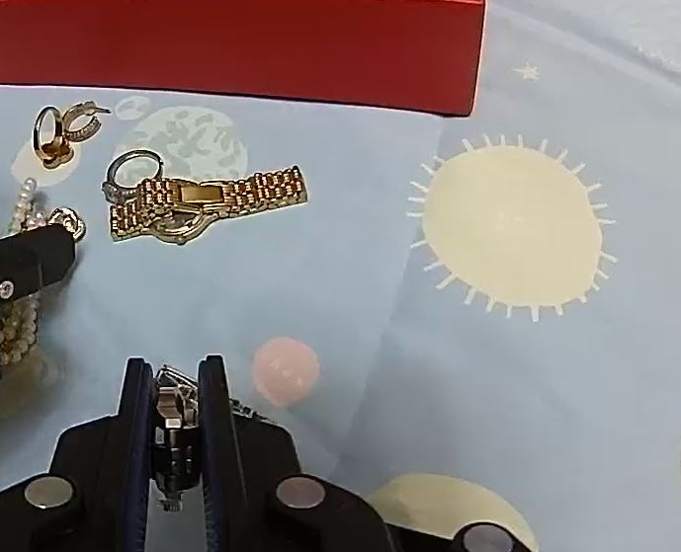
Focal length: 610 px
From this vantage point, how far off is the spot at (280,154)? 20.8 cm
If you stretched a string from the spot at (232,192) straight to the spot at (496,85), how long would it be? 10.9 cm
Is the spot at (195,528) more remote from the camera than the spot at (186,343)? No
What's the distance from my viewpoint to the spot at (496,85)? 22.1 cm
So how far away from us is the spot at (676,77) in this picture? 22.0 cm
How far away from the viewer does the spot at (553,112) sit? 21.3 cm
